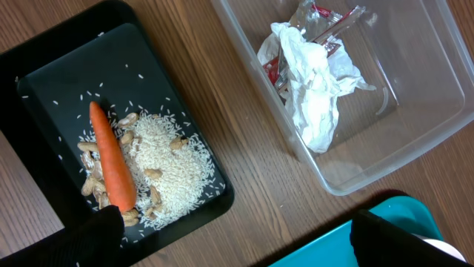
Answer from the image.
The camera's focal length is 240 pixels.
Suppose the image is cut down the middle and the two halves trade places. Would the part of the black tray at 75,58 then sit in the right-hand half?
yes
Would a gripper entering from the left border of the photo reach the carrot sooner than one entering from the right border?
yes
If a wipe transition reveals the image starting from the right edge, is the gripper revealed before or after the carrot?
before
Seen through the back of a slide of this image, which side holds the black tray at 75,58, right or left?
right
